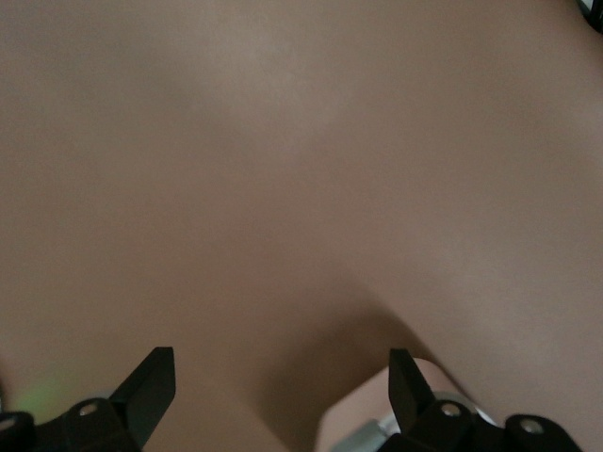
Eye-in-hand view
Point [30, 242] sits 49 cm from the camera.
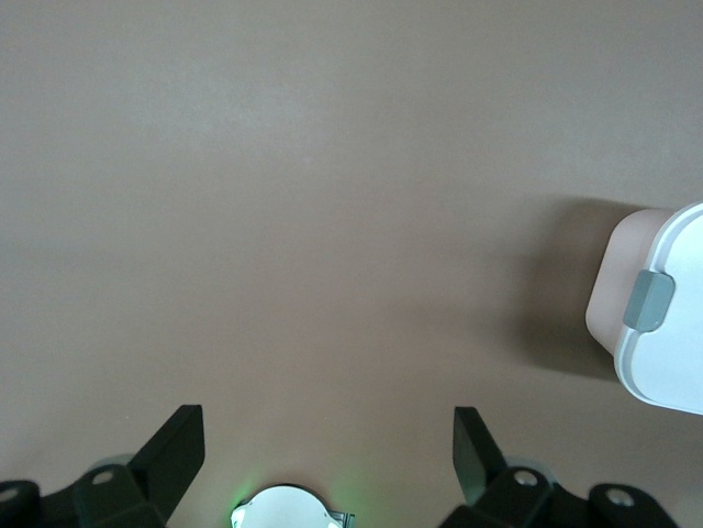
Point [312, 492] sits 65 cm from the camera.
